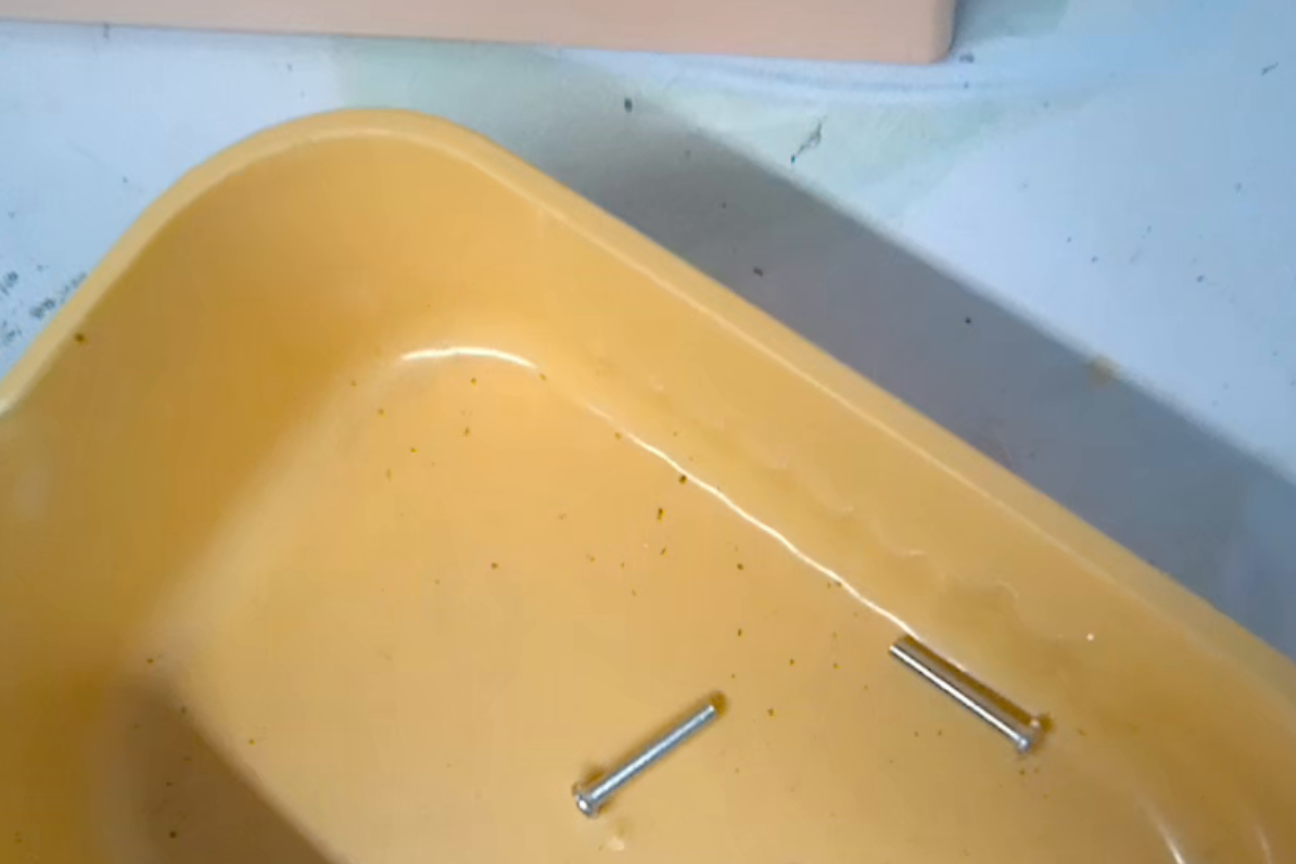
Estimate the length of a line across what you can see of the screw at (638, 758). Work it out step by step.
Real size ≈ 3.6 cm
Opposite edges: (576, 808), (719, 694)
Size in the image = √((719 - 576)² + (808 - 694)²) = 183 px
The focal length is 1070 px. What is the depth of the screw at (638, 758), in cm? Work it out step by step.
Distance from the camera = focal length × real size / size in the image = 1070 × 3.6 / 183 = 21.0 cm
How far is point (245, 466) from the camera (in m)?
0.24
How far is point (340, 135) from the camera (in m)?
0.20
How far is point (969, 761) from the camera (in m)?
0.22
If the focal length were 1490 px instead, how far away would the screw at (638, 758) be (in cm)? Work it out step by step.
Distance from the camera = focal length × real size / size in the image = 1490 × 3.6 / 183 = 29.3 cm
